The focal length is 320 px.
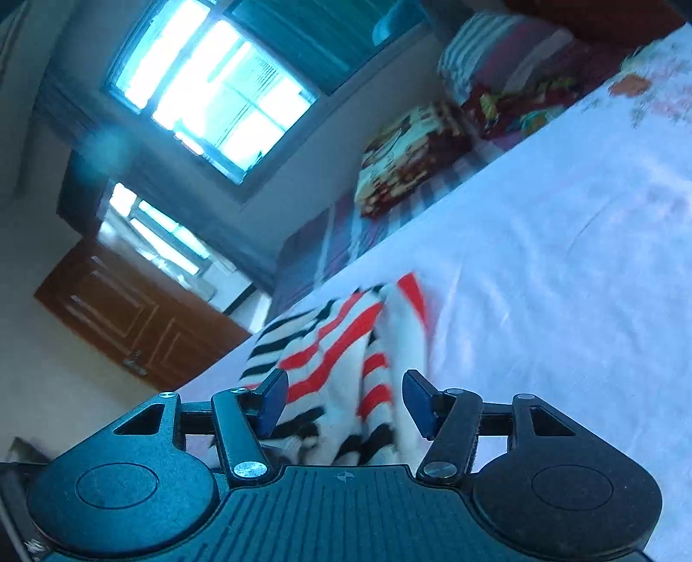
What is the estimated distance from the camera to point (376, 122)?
58.88 inches

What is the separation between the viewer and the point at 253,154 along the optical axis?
1.831 m

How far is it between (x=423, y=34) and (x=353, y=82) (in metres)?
0.464

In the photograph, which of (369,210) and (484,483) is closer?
(484,483)

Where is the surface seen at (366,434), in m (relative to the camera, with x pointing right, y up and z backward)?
(0.014, -0.100, -0.224)

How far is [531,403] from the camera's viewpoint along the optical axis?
0.078m

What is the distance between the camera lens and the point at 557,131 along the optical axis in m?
0.277

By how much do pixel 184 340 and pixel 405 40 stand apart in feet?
8.306

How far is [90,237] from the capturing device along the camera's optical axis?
6.605ft

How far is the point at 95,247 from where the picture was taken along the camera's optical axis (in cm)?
202.1

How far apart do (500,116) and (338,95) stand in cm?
95.3

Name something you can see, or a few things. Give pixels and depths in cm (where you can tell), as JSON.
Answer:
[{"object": "white flowered bed", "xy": [562, 268], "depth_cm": 19.8}, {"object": "striped knit sweater", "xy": [342, 346]}]

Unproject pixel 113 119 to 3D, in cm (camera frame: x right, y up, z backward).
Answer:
(-149.3, 115.3, -141.5)

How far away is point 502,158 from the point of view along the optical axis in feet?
1.097

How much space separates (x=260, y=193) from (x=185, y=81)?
0.917 m

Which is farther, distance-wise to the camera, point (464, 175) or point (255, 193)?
point (255, 193)

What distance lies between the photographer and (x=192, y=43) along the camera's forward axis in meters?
1.253

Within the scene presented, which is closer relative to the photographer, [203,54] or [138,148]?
[203,54]
